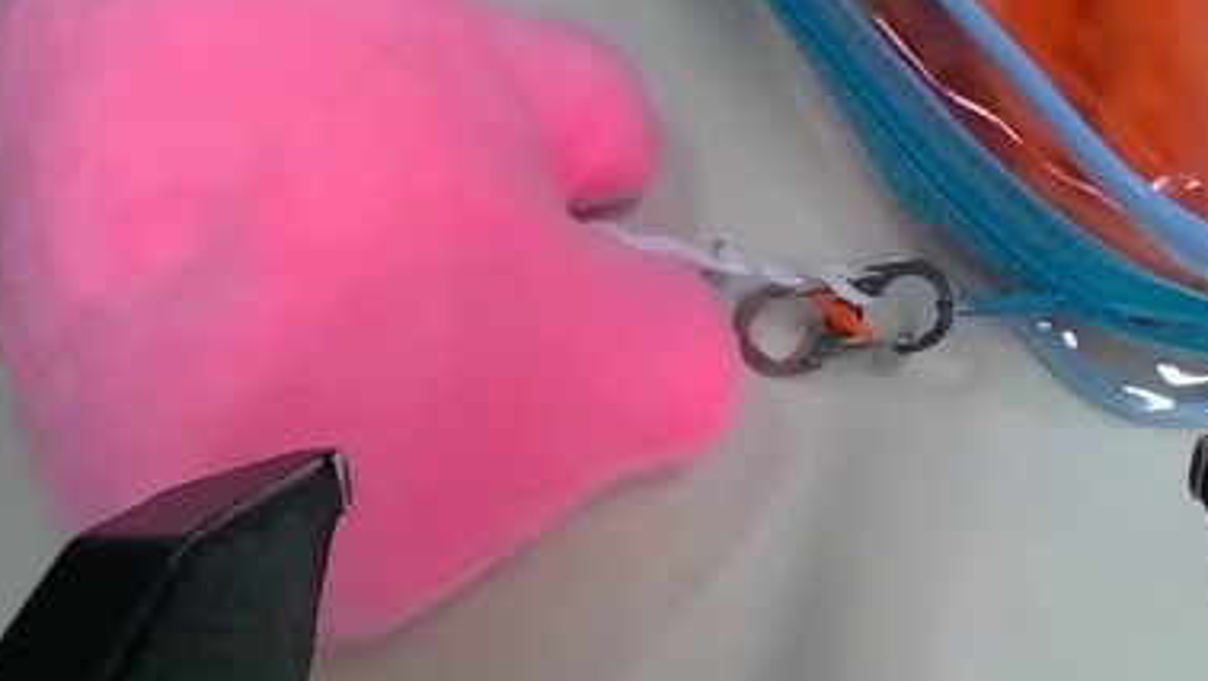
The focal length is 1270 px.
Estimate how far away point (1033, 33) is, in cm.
19.7
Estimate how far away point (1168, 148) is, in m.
0.196
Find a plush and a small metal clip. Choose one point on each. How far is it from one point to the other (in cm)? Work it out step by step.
Plush: at (286, 177), depth ≈ 14.0 cm
Small metal clip: at (842, 330), depth ≈ 19.6 cm
Offset in the image plane ≈ 6.8 cm
Depth offset = 19.6 − 14.0 = 5.6 cm
Total distance = √(offset in the image plane² + depth offset²) = √(6.8² + 5.6²) = 8.8 cm
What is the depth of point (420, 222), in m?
0.144
